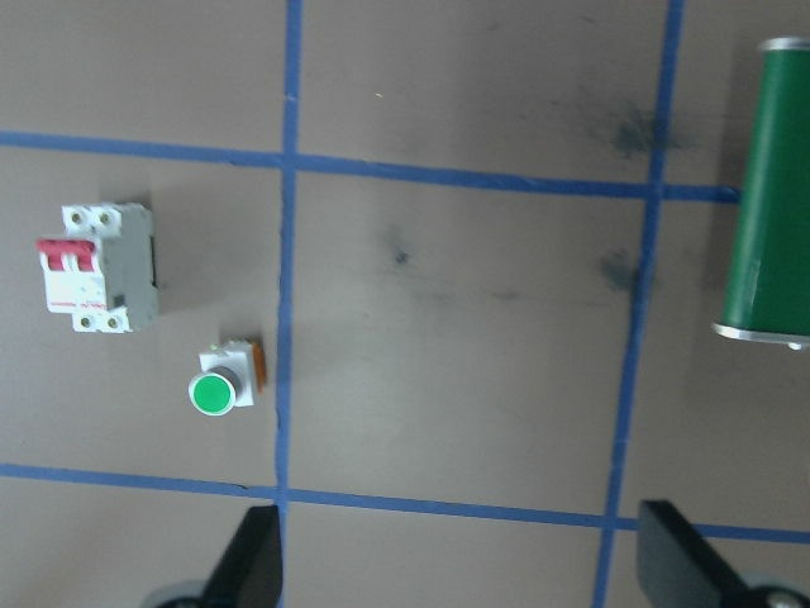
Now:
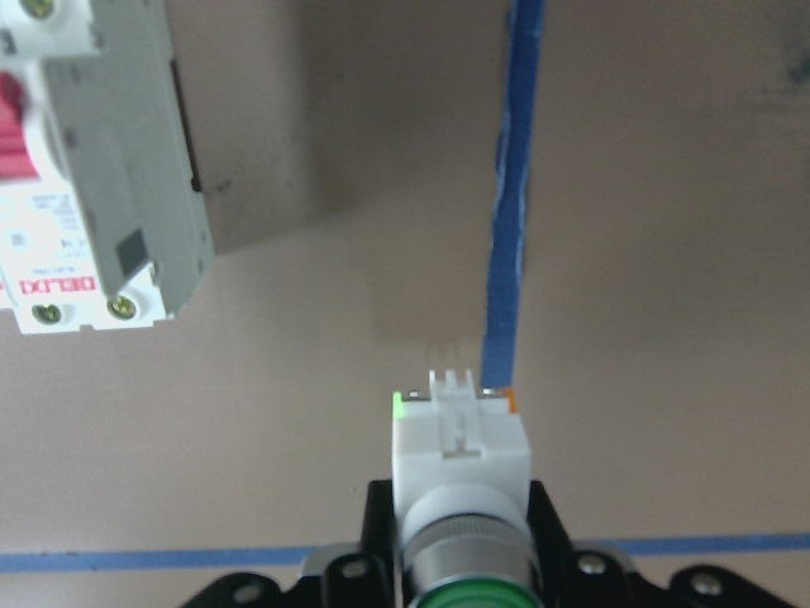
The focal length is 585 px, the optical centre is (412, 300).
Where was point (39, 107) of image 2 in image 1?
[98, 251]
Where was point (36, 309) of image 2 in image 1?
[82, 320]
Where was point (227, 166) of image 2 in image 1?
[168, 278]
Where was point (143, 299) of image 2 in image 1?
[120, 319]
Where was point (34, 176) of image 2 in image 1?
[92, 270]
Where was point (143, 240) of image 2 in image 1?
[124, 298]
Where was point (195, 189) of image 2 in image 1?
[153, 285]
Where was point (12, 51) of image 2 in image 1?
[94, 233]
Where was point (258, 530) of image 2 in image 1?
[161, 464]
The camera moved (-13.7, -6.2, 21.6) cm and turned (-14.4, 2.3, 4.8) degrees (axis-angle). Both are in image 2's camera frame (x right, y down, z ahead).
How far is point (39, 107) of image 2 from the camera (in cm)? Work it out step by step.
Match in image 1: (98, 251)
Lens distortion: small
Corrected for the turn = (98, 251) rotated by (14.4, -2.3, -4.8) degrees = (41, 124)
Parallax in y = 124 - 107 = 17 px
Pixels from centre = 124 - 300 = -176 px
Depth = (focal length × move down - pixels from centre × move ahead) / parallax = (585 × (-6.2) - (-176) × 21.6) / 17 = (-3627 - (-3801.6)) / 17 = 174.6 / 17 = 10.3 cm
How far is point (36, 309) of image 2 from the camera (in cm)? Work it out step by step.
Match in image 1: (82, 320)
Lens distortion: small
Corrected for the turn = (82, 320) rotated by (14.4, -2.3, -4.8) degrees = (41, 200)
Parallax in y = 200 - 309 = -109 px
Pixels from centre = 200 - 300 = -100 px
Depth = (focal length × move down - pixels from centre × move ahead) / parallax = (585 × (-6.2) - (-100) × 21.6) / (-109) = (-3627 - (-2160)) / (-109) = -1467 / (-109) = 13.5 cm
